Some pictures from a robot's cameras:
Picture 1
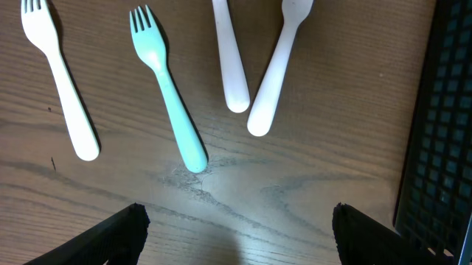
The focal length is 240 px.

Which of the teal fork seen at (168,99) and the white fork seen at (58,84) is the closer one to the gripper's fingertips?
teal fork
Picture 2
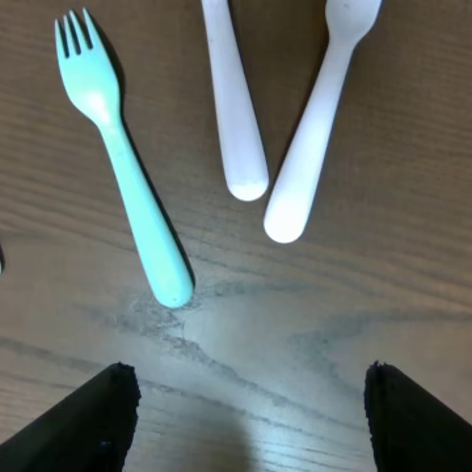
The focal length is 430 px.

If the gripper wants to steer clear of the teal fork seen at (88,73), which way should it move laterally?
right
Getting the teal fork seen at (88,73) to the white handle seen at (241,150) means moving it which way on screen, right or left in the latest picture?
right
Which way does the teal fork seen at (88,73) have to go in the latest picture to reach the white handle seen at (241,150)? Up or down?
down
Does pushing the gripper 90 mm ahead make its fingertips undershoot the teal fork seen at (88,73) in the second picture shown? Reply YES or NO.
YES
